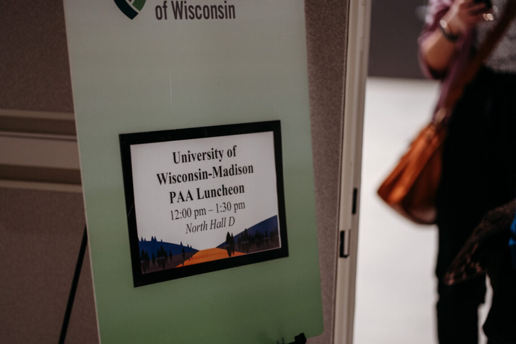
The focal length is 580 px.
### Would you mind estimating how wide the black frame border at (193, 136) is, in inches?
12.9 in

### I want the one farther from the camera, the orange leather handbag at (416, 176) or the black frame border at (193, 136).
the orange leather handbag

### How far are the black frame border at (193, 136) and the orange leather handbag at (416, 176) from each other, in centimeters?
81.2 cm

